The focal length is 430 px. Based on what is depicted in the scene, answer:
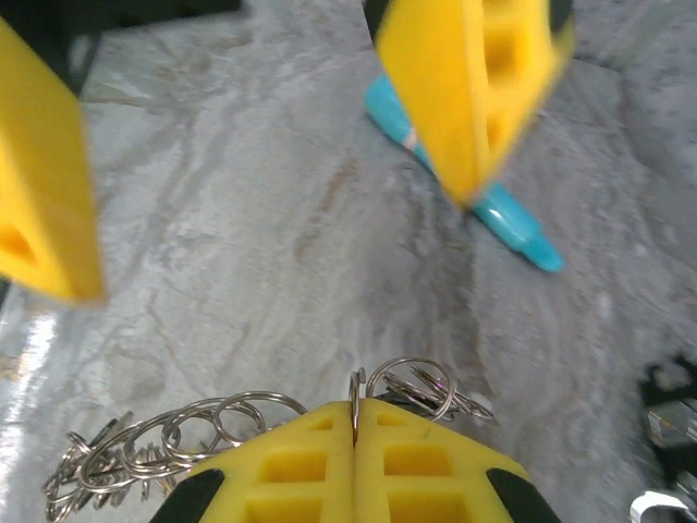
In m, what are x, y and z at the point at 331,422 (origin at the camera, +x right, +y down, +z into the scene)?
(-0.004, 0.031, 0.081)

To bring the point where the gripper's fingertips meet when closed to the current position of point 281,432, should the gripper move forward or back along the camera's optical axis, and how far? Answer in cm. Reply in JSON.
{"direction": "back", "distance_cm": 1.7}

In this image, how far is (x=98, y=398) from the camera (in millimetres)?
224

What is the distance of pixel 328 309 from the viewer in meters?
0.295

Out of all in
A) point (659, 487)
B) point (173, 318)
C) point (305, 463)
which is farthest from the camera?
point (659, 487)

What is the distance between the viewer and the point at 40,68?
0.096m

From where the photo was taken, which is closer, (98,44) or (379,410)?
(379,410)

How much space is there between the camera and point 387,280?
1.061ft

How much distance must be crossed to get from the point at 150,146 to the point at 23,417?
0.655 ft

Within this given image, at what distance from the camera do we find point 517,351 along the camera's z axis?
32.6cm

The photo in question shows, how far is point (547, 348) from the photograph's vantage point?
0.337 meters

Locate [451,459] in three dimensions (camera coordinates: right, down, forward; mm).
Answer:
(16, 31, 67)

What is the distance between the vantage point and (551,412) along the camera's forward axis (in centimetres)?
30.6

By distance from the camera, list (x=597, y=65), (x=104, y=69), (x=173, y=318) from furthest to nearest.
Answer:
(x=597, y=65) → (x=104, y=69) → (x=173, y=318)

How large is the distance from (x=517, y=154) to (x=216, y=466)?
47.7cm

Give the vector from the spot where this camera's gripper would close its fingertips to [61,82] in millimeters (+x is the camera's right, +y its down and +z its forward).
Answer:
(-74, -81, 13)

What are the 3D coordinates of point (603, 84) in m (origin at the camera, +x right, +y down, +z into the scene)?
(0.389, -0.272, 0.644)

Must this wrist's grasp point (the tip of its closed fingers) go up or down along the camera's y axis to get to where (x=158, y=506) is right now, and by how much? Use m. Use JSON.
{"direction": "down", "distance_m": 0.085}

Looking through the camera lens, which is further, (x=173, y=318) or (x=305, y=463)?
(x=173, y=318)

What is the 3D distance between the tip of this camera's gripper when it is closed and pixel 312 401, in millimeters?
174

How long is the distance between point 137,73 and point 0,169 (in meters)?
0.345

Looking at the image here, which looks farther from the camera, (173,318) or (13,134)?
(173,318)

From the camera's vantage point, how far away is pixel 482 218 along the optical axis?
379 millimetres

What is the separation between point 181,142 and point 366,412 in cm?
30.9

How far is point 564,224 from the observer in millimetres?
428

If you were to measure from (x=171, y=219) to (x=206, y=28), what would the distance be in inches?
9.29

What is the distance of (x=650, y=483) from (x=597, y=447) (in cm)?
4.4
